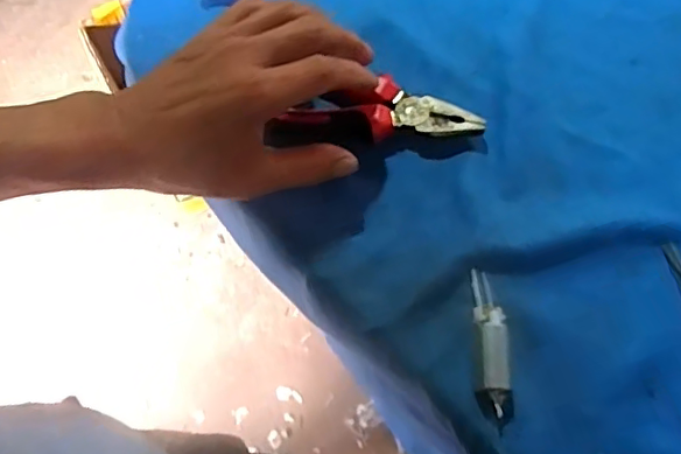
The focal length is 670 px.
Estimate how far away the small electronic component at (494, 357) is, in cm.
36.1
